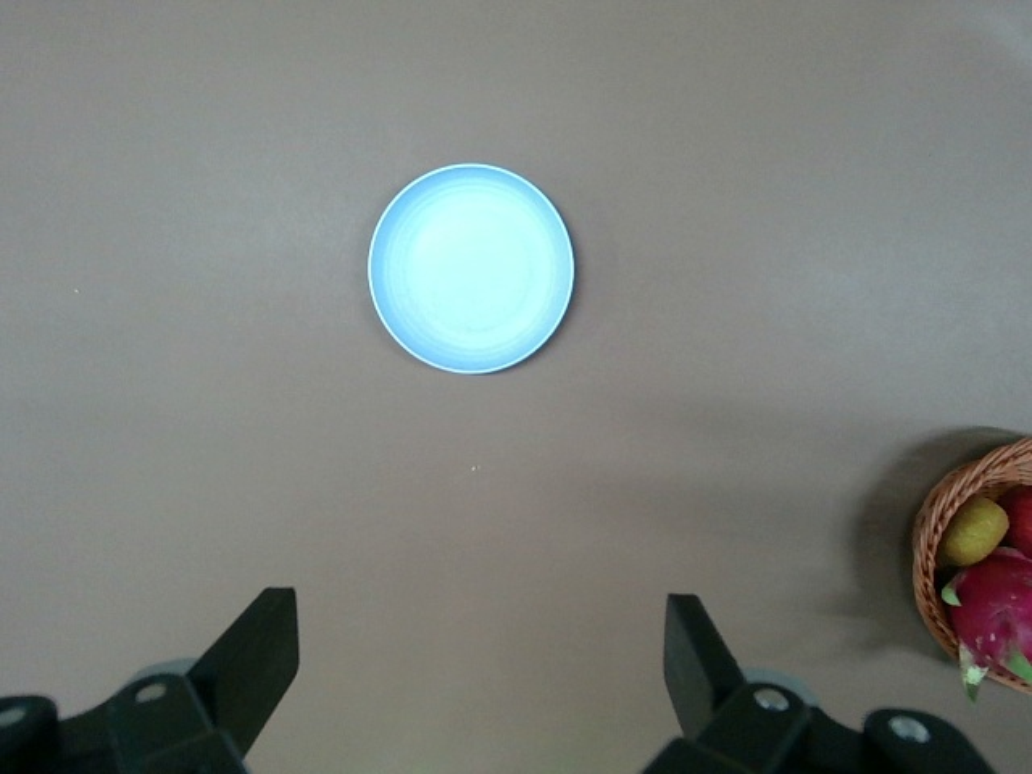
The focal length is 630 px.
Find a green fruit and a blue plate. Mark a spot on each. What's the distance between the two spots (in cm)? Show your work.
Green fruit: pixel (976, 531), depth ≈ 56.7 cm
Blue plate: pixel (471, 253), depth ≈ 61.3 cm
Offset across the image ≈ 53.4 cm
Depth offset = 61.3 - 56.7 = 4.6 cm
Distance = √(offset across the image² + depth offset²) = √(53.4² + 4.6²) = 53.6 cm
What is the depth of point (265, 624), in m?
0.131
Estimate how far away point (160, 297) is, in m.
0.643
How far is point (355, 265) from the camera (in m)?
0.629
